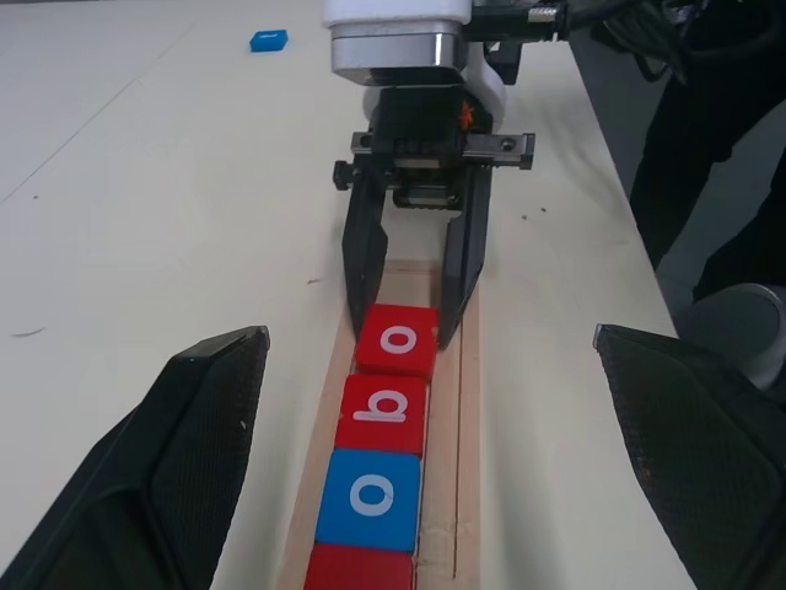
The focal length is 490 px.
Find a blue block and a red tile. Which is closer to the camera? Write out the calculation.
Blue block: pixel (372, 486), depth ≈ 15.3 cm
Red tile: pixel (383, 406), depth ≈ 17.4 cm
Comparison: 15.3 < 17.4
Answer: blue block
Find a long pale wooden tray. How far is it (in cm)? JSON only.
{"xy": [448, 541], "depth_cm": 15.4}
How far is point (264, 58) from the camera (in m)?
0.45
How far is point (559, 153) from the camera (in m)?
0.31
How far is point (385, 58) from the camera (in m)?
0.14
